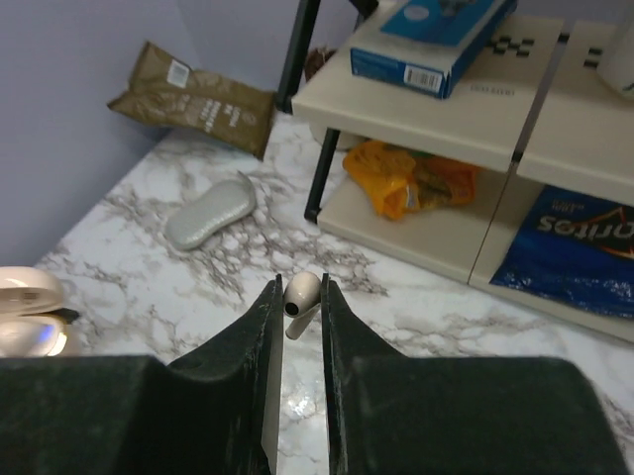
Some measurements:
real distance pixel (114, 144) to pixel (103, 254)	23 centimetres
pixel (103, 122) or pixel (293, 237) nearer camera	pixel (293, 237)
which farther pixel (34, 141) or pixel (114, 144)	pixel (114, 144)
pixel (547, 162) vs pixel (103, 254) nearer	pixel (547, 162)
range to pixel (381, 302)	52 centimetres
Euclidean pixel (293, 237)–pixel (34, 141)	44 centimetres
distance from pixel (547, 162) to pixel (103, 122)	72 centimetres
